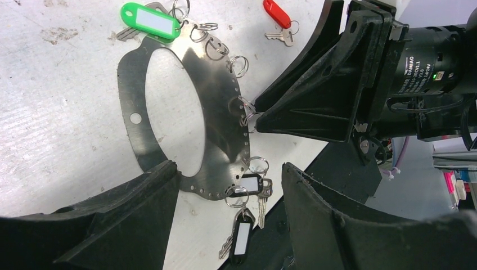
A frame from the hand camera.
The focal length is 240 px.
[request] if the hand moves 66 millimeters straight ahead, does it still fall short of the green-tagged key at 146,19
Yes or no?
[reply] Yes.
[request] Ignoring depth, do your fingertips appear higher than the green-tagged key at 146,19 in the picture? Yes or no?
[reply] No.
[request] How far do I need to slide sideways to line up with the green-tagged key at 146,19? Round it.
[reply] Left by 0.07 meters.
